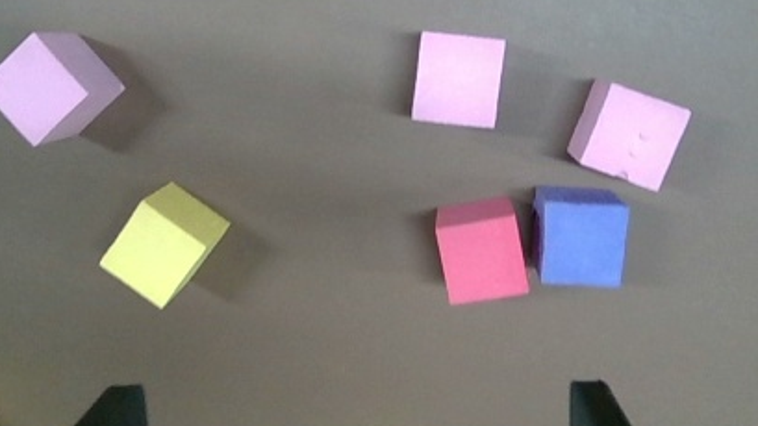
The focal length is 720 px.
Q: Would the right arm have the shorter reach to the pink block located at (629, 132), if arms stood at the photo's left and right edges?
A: yes
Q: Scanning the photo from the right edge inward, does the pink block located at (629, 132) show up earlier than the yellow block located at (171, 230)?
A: yes
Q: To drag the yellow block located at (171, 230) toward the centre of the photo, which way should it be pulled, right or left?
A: right
